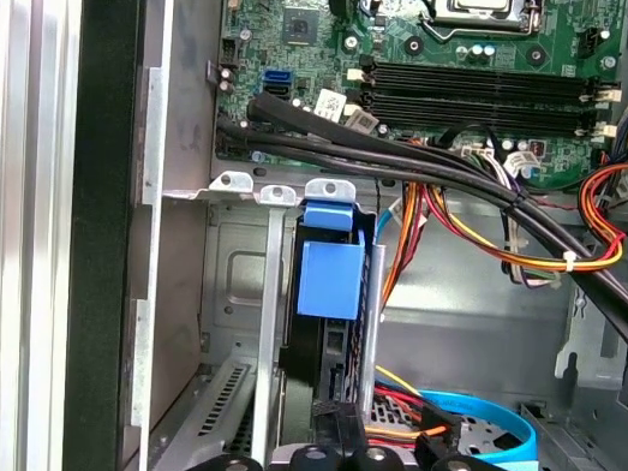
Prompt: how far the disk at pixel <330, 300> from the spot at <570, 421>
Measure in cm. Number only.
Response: 24.1

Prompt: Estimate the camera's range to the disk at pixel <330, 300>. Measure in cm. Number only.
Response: 16.5

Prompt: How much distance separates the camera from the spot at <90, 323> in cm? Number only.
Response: 15.2

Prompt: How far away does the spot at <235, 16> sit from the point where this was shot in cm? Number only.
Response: 29.6

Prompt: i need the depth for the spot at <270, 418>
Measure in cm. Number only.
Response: 17.4

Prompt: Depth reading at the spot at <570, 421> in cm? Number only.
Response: 31.2

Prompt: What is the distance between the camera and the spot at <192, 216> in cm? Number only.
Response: 28.7

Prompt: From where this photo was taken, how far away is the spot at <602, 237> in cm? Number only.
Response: 24.8

